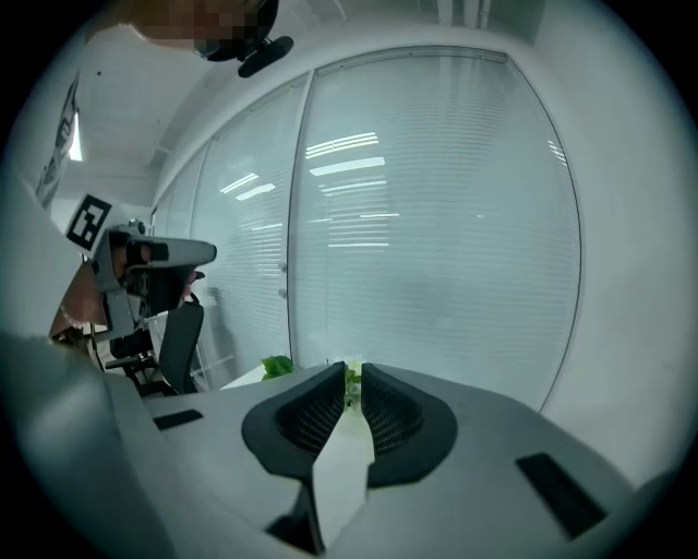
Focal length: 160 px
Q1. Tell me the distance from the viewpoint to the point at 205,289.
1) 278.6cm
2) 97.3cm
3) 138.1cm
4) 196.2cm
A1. 2)

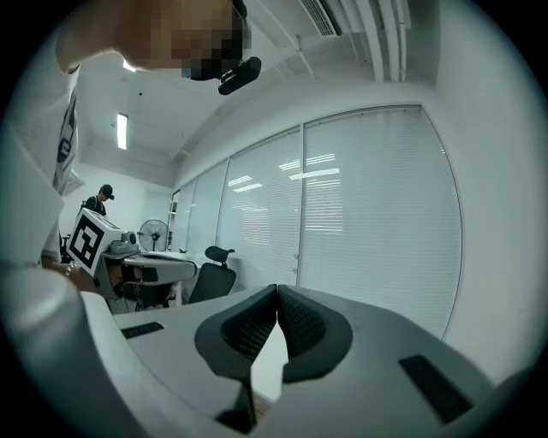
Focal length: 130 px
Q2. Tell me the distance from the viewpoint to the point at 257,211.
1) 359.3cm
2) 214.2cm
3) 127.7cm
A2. 3)

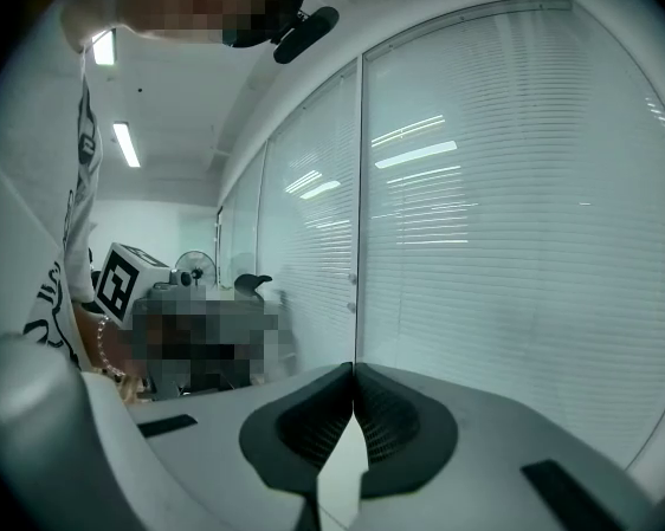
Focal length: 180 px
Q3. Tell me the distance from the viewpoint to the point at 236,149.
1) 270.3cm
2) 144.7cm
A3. 1)

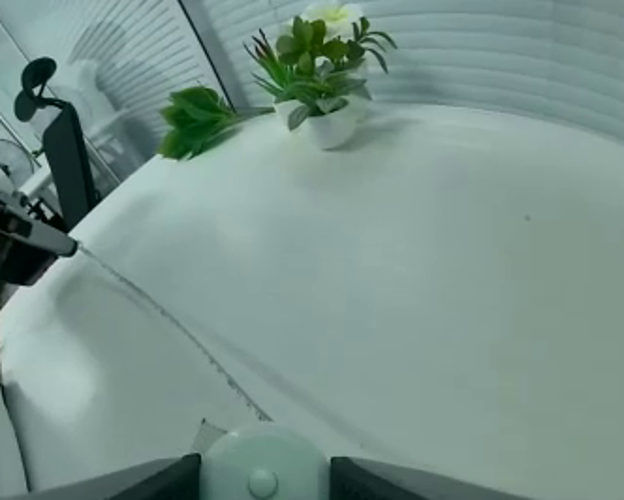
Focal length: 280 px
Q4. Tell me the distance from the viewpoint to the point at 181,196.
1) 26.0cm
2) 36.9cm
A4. 2)

